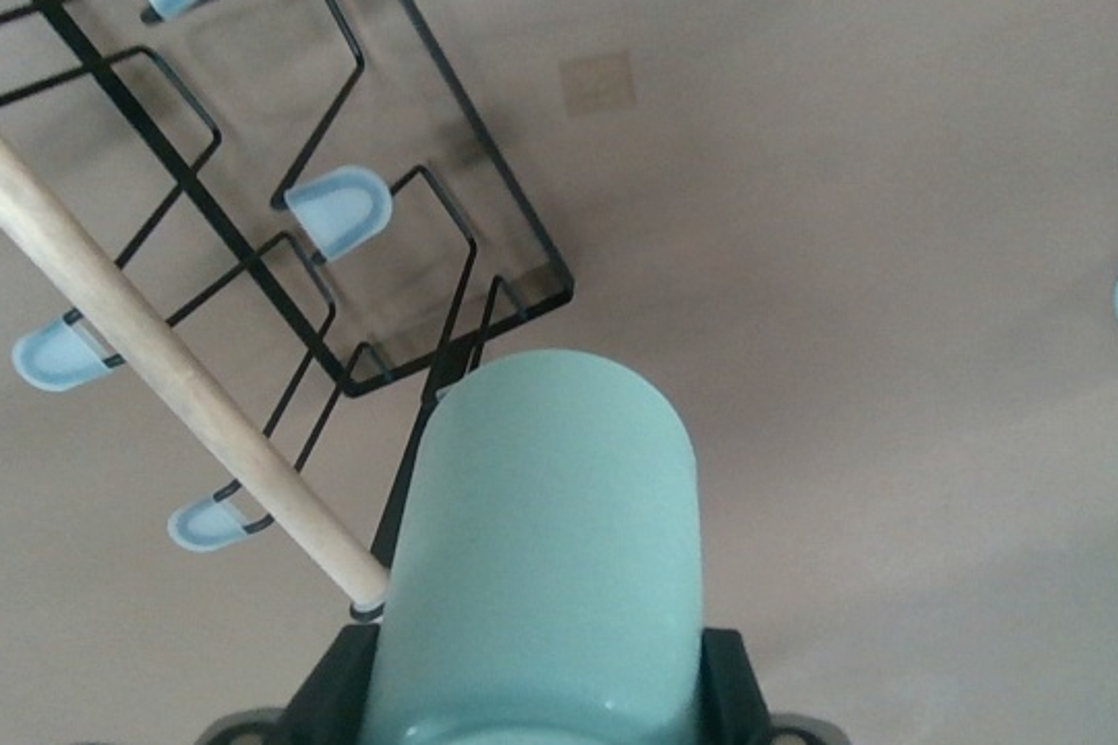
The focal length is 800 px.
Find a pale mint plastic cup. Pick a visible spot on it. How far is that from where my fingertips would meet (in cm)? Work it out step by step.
Where the fingertips would meet: at (546, 665), depth ≈ 16.4 cm
Pale mint plastic cup: at (533, 733), depth ≈ 11.8 cm
Forward = object depth − fingertip depth = 11.8 − 16.4 = -4.6 cm
Right of the fingertips ≈ 0.1 cm
Down from the fingertips ≈ -0.6 cm
Straight-line distance = √(forward² + right² + down²) = √((-4.6)² + 0.1² + (-0.6)²) = 4.6 cm
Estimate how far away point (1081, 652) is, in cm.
53.0
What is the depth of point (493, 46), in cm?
32.9
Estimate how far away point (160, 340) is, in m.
0.202
